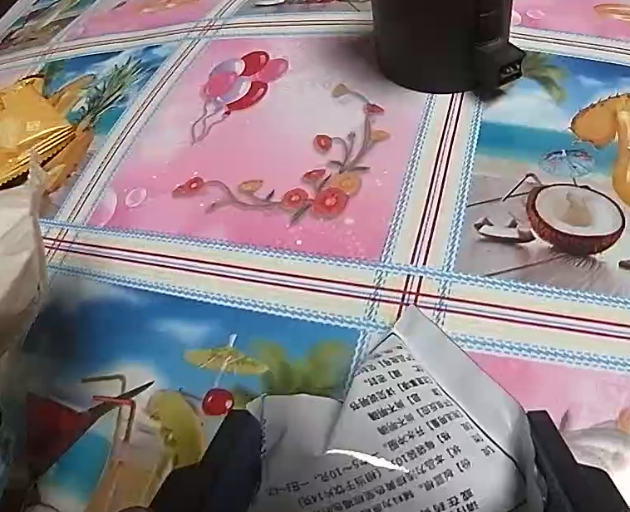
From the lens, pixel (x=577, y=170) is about 15.9 centimeters away.
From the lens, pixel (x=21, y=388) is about 15.6 centimeters away.
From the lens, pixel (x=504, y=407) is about 10.9 centimeters away.
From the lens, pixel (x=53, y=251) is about 19.0 centimeters away.
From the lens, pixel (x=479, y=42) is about 17.2 centimeters away.
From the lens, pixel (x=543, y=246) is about 14.5 centimeters away.
